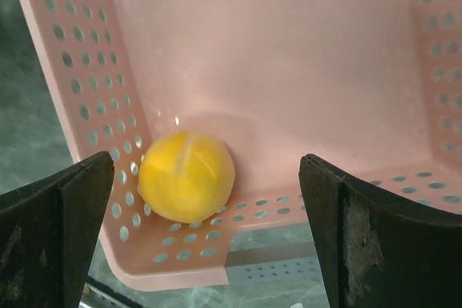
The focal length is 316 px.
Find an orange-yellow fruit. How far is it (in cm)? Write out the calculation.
Location: (187, 175)
Edges: (139, 166), (232, 187)
Span in pixels = sqrt((232 - 139)^2 + (187 - 166)^2) = 95 px
Physical span ≈ 6.0 cm
Depth = focal length * physical span / span in pixels = 316 * 6.0 / 95 = 20.0 cm
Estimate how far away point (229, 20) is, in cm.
21.8
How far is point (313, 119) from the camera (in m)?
0.22
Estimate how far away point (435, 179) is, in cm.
19.0
